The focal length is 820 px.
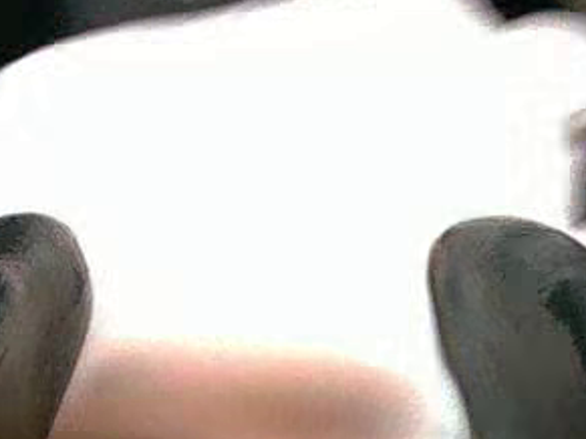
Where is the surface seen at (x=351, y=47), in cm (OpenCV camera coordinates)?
(0.9, -2.8, 13.3)

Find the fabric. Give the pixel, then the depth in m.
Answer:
(284,133), 0.124 m

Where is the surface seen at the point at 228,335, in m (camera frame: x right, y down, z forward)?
(-0.008, 0.015, 0.102)

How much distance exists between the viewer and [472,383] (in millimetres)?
98

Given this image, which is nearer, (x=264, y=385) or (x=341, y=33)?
(x=264, y=385)

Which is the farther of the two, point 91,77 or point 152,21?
point 152,21

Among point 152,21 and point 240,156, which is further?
point 152,21

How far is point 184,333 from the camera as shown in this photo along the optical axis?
0.102 meters

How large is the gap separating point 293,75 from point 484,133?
31mm

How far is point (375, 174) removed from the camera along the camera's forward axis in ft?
0.395

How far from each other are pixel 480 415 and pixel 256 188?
4.3 cm

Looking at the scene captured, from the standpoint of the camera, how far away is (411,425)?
0.317ft

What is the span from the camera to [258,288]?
0.107 m

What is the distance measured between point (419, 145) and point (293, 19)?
0.106 feet

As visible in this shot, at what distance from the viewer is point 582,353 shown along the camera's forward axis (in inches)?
2.90

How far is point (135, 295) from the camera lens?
4.16 inches

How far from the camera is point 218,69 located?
130 mm

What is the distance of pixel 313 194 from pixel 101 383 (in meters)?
0.041
